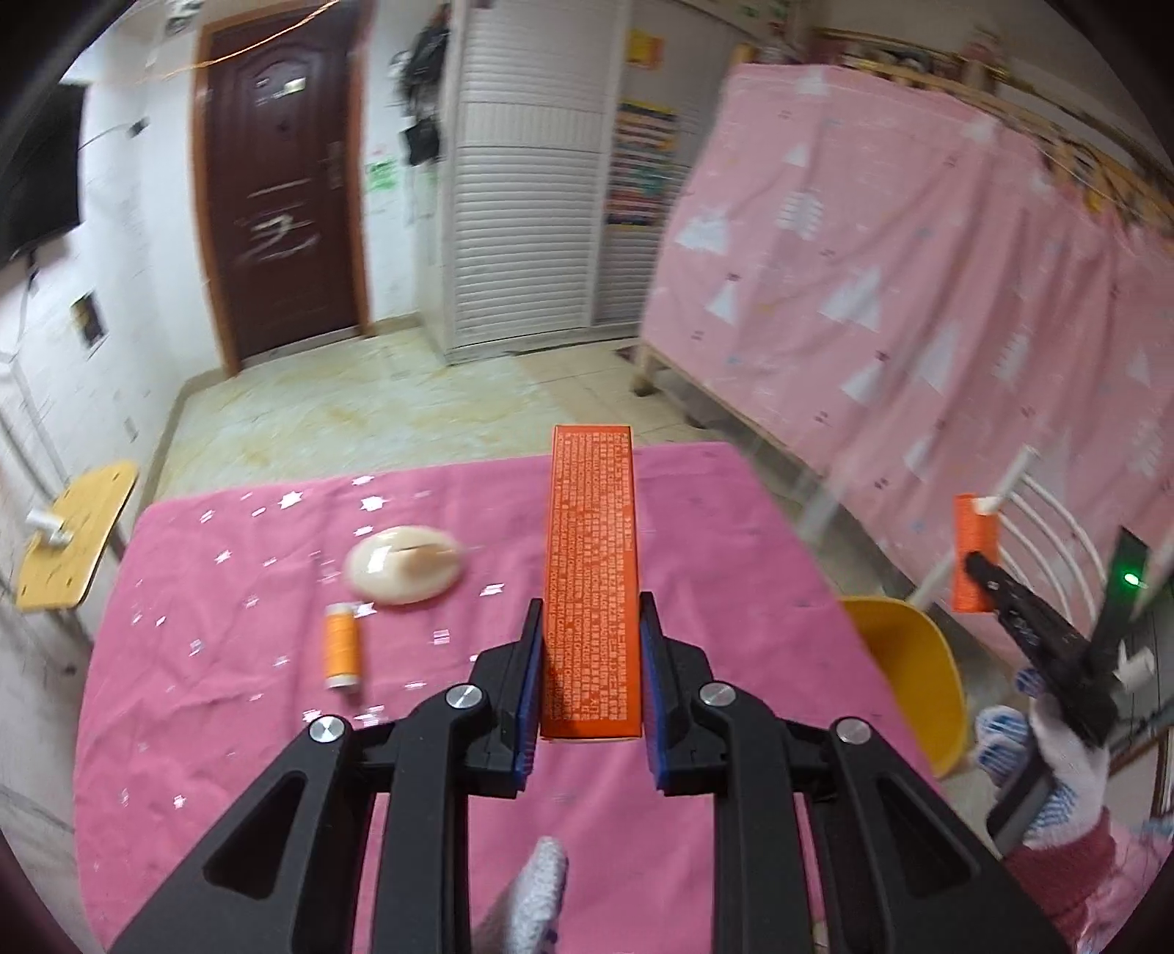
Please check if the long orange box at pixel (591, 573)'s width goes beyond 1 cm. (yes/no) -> yes
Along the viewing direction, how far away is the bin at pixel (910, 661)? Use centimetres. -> The camera is 43.5 cm from the bin at pixel (910, 661).
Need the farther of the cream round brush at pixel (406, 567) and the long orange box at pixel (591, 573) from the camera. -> The cream round brush is further.
